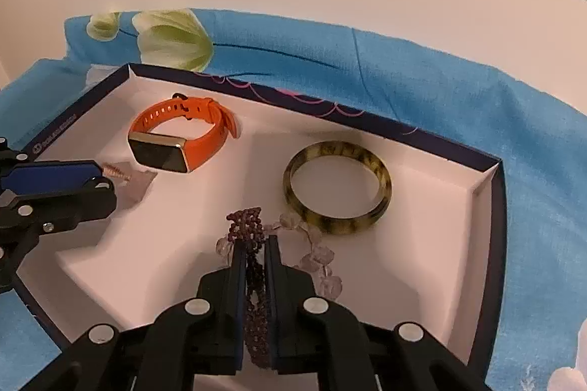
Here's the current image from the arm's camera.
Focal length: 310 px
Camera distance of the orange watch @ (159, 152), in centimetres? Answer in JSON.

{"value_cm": 18.1}

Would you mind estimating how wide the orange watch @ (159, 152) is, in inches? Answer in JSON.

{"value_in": 2.6}

